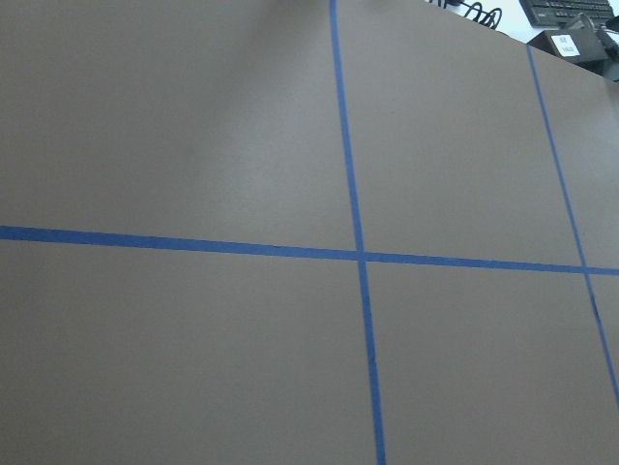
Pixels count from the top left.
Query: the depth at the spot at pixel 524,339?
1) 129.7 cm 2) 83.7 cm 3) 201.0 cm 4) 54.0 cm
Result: 4) 54.0 cm
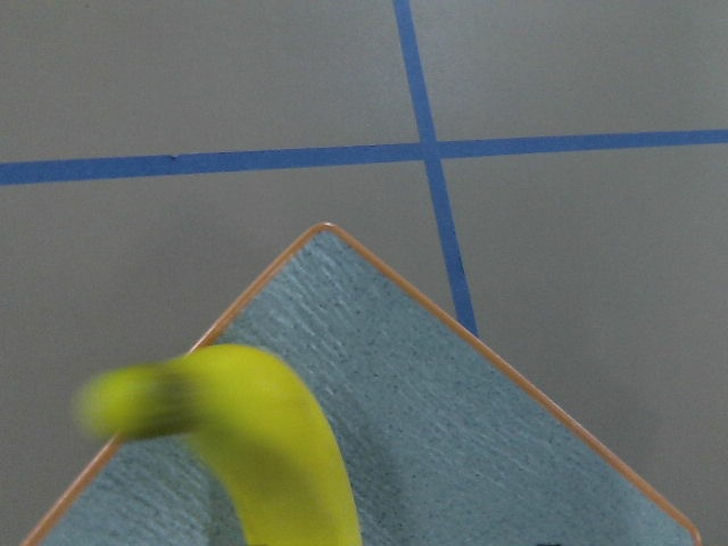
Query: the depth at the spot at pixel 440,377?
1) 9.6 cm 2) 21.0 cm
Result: 2) 21.0 cm
